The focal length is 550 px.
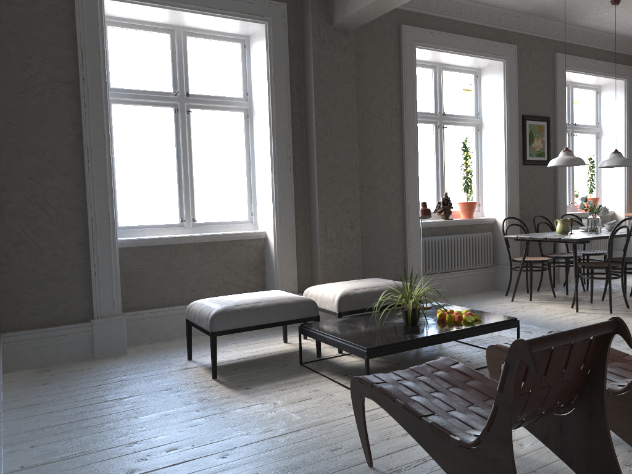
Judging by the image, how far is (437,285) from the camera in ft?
20.9

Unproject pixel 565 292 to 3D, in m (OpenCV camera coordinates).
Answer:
(2.66, 0.66, 6.44)

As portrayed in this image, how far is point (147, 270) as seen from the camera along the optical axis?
4652 mm

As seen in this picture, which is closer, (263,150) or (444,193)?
(263,150)

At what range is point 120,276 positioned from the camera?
454 cm

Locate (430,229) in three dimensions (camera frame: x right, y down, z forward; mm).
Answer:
(1047, -89, 6296)

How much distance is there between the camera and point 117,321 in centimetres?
428

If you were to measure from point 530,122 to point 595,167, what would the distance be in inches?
81.7

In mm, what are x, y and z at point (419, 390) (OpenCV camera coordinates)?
(334, 638, 2274)

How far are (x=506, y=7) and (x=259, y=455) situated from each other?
5.65 meters

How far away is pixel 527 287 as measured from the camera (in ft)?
21.2

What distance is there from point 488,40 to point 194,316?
466 cm

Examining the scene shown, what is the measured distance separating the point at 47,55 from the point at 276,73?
1.84 m

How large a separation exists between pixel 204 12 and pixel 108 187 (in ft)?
5.53

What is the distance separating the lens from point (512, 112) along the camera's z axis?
6599mm

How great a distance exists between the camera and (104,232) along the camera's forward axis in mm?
4234

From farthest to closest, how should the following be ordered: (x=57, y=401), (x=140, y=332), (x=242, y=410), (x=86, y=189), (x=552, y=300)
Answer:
(x=552, y=300)
(x=140, y=332)
(x=86, y=189)
(x=57, y=401)
(x=242, y=410)

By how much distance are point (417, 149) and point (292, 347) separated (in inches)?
104

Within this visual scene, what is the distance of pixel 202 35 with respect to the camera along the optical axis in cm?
501

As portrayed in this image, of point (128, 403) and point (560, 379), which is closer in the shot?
point (560, 379)

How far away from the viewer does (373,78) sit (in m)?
5.55

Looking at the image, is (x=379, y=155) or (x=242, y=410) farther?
(x=379, y=155)

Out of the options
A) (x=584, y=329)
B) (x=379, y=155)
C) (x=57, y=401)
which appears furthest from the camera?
(x=379, y=155)
